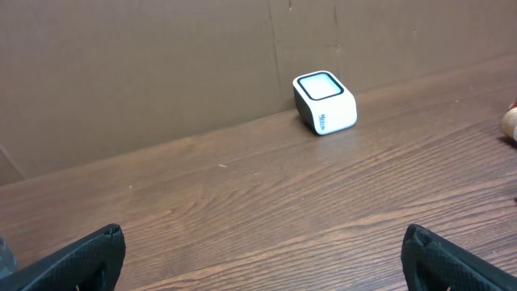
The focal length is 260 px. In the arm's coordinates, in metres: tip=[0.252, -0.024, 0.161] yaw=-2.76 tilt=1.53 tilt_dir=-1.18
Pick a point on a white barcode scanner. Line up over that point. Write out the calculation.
White barcode scanner: at (324, 99)
Where the gripper would land: below the image
Error right in the image ≈ 0.105 m
Error up in the image ≈ 0.405 m
Image right, in the arm's axes = (cos(yaw), sin(yaw)) = (cos(-2.76), sin(-2.76)) = (-0.928, -0.372)
Image up, in the arm's axes = (-sin(yaw), cos(yaw)) = (0.372, -0.928)
Move = error right × image right + error up × image up = 0.105 × (-0.928, -0.372) + 0.405 × (0.372, -0.928) = (0.053, -0.415) m
Target = tip + move = (0.252, -0.024) + (0.053, -0.415) = (0.305, -0.439) m
Length of the move = √(0.053² + (-0.415)²) = 0.418 m
Lined up to begin with (within 0.02 m)? 0.418 ≥ 0.02, so no
